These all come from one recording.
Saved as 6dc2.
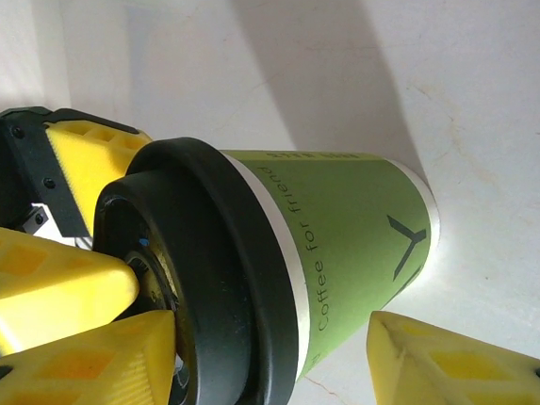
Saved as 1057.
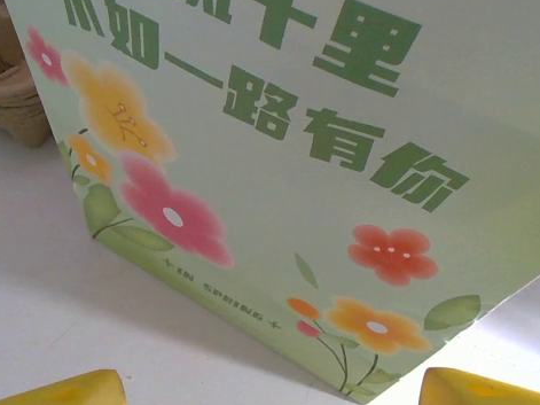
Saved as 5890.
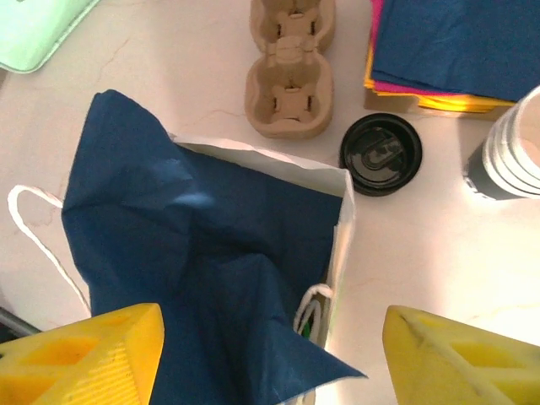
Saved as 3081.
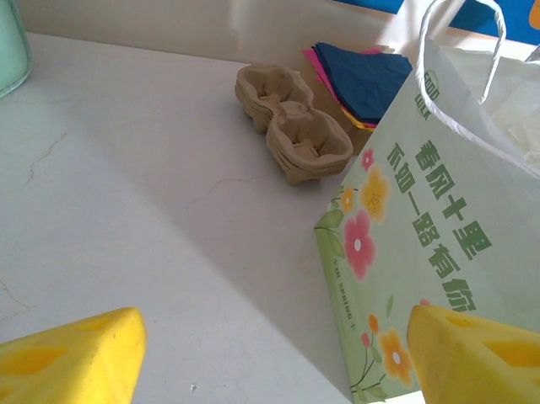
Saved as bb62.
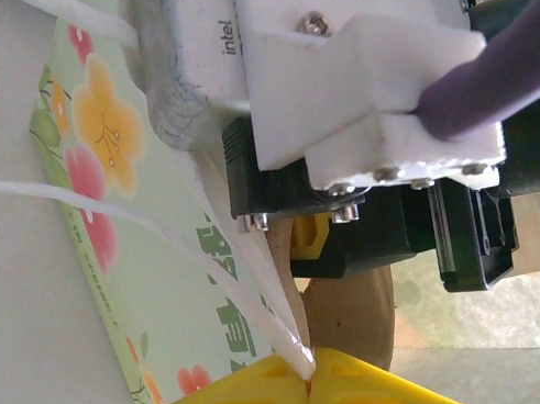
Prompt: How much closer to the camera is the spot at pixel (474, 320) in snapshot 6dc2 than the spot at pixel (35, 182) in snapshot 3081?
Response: 224 millimeters

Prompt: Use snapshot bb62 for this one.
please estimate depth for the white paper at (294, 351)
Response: 81 millimeters

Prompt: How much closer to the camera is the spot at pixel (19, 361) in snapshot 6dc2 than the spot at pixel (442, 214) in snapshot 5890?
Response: 337 millimeters

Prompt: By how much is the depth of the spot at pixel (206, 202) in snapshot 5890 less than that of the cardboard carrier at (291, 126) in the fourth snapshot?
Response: 269 millimeters

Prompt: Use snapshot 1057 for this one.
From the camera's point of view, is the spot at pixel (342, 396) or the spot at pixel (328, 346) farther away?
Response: The spot at pixel (342, 396)

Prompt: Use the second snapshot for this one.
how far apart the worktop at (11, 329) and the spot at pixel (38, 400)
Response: 219 millimeters

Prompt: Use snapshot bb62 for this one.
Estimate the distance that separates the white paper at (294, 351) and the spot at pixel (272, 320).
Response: 7 millimeters

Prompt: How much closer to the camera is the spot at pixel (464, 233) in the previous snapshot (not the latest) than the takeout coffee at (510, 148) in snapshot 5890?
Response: 67 millimeters

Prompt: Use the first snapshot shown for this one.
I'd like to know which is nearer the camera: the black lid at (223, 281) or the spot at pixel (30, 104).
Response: The black lid at (223, 281)

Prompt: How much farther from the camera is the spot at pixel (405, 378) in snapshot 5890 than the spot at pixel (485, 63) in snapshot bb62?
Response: 35 millimeters

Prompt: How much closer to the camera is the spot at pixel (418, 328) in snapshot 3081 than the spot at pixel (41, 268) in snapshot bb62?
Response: 202 millimeters

